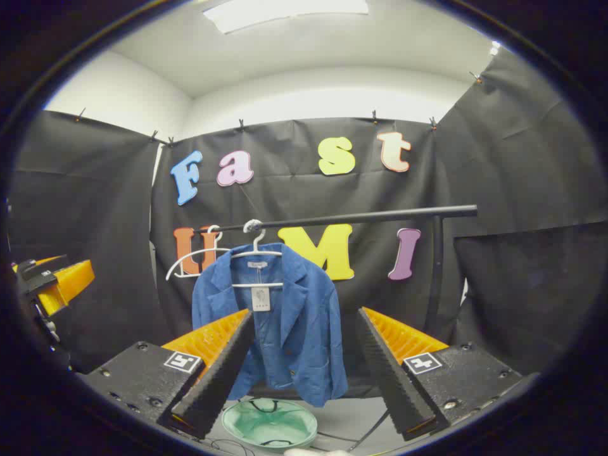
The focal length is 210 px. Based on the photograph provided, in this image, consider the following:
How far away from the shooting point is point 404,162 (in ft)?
3.291

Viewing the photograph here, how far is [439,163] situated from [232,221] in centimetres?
125.7

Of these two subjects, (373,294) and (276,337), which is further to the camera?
(373,294)

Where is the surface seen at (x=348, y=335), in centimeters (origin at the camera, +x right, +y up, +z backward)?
(22.7, -62.2, -88.2)

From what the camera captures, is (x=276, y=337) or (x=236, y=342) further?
(x=276, y=337)

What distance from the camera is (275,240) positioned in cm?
98.1

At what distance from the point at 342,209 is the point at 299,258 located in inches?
21.71

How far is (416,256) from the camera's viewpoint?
0.913 meters

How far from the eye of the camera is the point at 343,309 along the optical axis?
35.65 inches

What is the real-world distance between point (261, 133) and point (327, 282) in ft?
3.445

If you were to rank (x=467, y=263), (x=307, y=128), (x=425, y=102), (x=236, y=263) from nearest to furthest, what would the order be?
(x=236, y=263), (x=467, y=263), (x=307, y=128), (x=425, y=102)

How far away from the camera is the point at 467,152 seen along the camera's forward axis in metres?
0.748

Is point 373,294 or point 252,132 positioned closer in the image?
point 373,294

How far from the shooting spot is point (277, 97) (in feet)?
5.215

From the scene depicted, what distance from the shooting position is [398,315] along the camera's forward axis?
882 mm

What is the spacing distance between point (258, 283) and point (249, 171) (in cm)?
76.5

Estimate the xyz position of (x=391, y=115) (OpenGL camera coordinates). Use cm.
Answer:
(58.4, 86.2, -107.6)

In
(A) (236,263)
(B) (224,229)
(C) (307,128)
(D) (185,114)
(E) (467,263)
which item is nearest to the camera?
(A) (236,263)

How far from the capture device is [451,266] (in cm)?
85.7

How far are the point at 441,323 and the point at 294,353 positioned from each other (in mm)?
872

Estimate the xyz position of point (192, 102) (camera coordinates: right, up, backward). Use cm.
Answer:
(-131.8, 169.3, -169.3)

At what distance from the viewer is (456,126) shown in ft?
2.579

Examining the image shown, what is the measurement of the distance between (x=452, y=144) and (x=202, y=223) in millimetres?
1534
